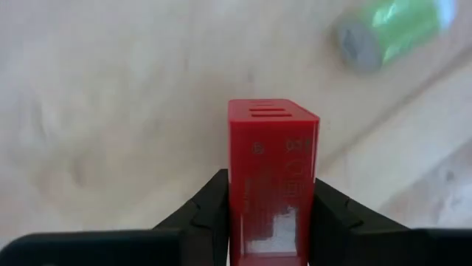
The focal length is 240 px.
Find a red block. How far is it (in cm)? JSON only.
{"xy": [273, 125], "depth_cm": 6.6}
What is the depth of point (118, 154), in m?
0.129
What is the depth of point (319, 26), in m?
0.126
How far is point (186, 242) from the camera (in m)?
0.041
